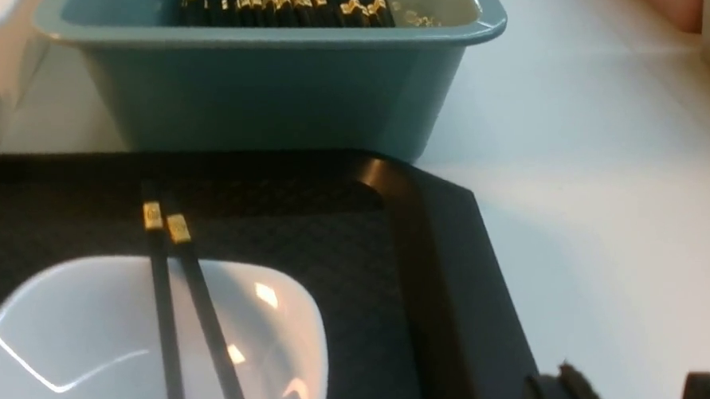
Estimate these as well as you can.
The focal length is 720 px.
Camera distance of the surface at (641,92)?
51.1 cm
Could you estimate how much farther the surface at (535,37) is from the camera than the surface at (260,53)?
23.0 cm
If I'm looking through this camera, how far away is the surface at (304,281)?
33.5 cm
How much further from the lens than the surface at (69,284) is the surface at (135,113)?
10.1 cm
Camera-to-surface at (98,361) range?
28.0 cm
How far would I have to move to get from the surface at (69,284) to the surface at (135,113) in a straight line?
12.8 cm
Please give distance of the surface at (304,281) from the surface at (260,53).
11.3 cm
